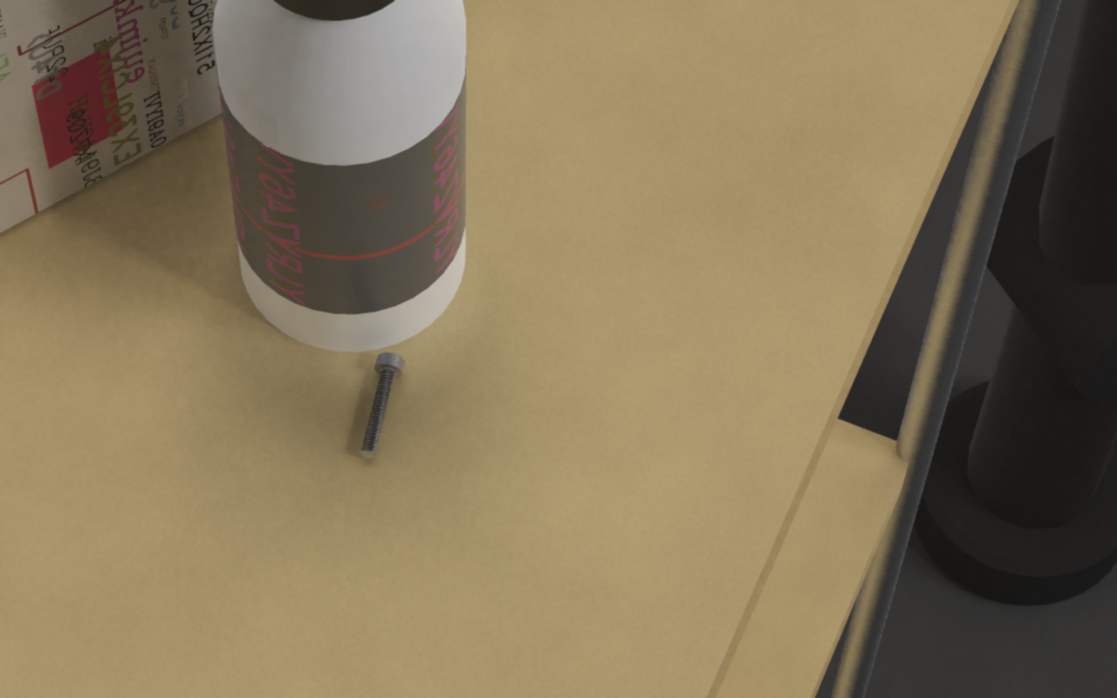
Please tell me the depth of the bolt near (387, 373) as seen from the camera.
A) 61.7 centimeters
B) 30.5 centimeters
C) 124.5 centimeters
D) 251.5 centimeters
A)
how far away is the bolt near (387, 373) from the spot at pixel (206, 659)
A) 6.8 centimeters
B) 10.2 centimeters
A)
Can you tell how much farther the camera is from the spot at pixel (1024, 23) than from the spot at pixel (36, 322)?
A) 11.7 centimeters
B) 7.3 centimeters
A)
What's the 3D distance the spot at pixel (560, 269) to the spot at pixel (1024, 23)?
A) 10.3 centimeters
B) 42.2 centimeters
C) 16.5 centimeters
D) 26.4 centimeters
C)
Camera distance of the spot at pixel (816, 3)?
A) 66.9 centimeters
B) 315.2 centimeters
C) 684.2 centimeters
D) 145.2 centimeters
A)
